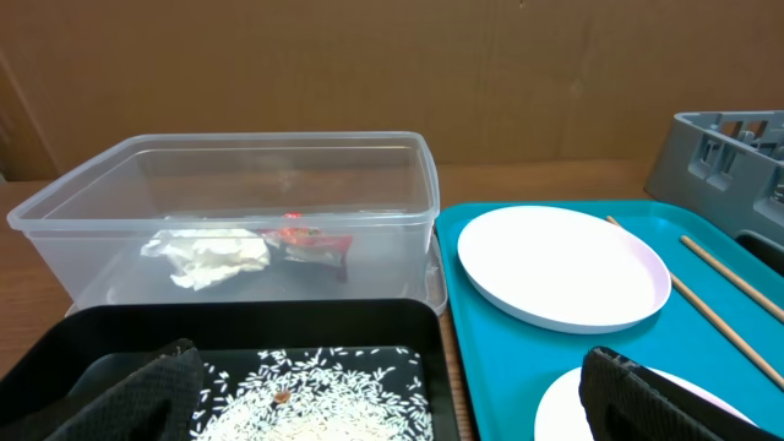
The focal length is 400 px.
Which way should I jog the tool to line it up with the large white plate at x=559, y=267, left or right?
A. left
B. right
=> B. right
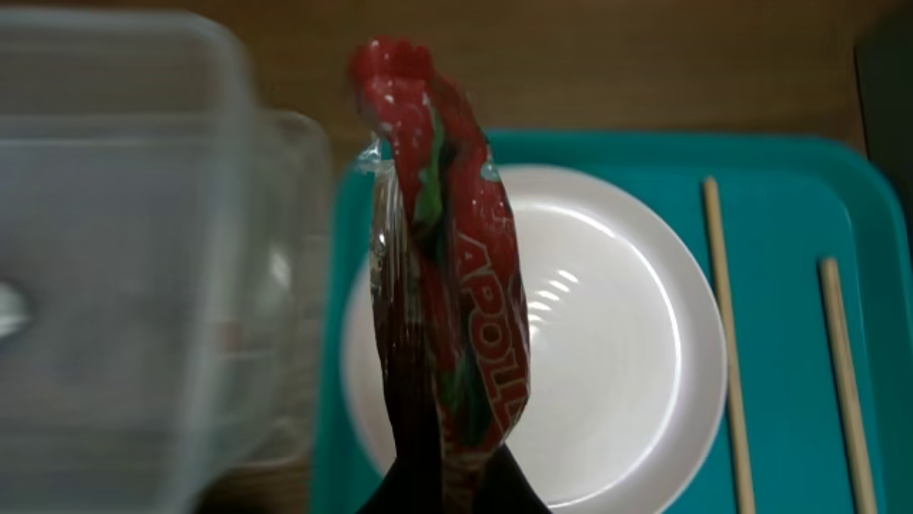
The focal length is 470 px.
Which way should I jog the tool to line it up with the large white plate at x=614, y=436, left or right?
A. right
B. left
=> A. right
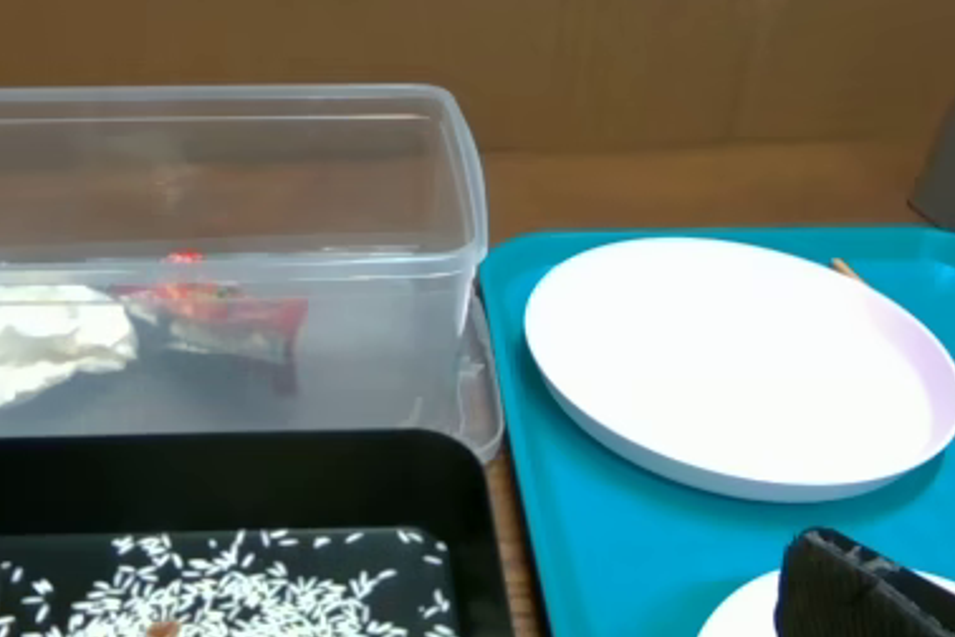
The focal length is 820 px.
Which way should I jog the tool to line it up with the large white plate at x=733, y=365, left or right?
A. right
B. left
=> A. right
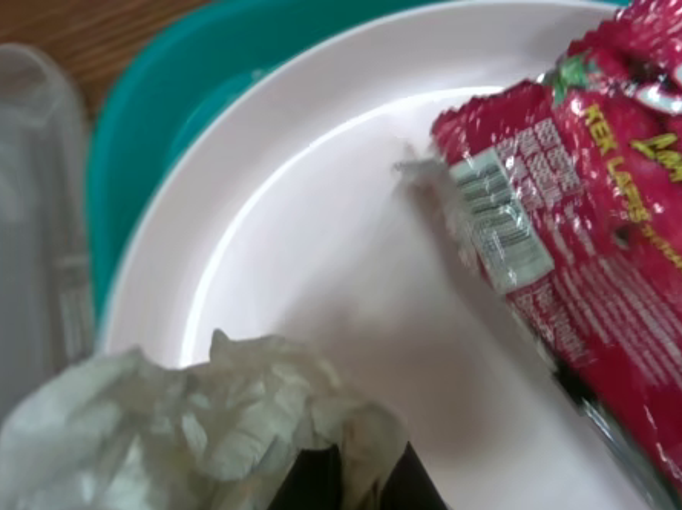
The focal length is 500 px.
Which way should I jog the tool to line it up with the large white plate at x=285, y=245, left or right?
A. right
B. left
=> B. left
